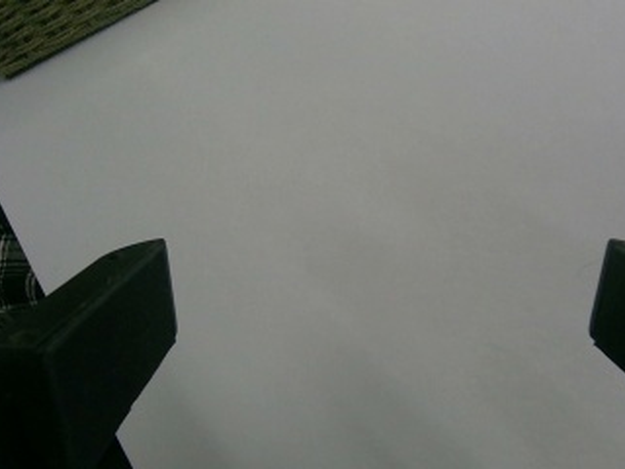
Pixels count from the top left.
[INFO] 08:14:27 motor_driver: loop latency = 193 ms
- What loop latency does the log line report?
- The log line reports a loop latency of 193 ms.
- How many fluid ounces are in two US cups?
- There are 16 US fluid ounces in two US cups.
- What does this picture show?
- It shows a mostly empty pale surface seen between two dark gripper fingers, with a textured item in the top left corner.
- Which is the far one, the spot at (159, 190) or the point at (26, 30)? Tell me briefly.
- The point at (26, 30), by depth.
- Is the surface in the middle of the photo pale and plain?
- Yes, it is.
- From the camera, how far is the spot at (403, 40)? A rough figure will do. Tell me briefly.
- The spot at (403, 40) sits about 12 in away.
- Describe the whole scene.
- A plain, pale grey or white surface fills most of the view, with dark gripper fingers at the left and right edges. A greenish-brown textured item pokes into the top left corner. A bit of dark checked material shows at the left edge.
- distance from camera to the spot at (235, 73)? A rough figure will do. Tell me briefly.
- The depth is 13 in.
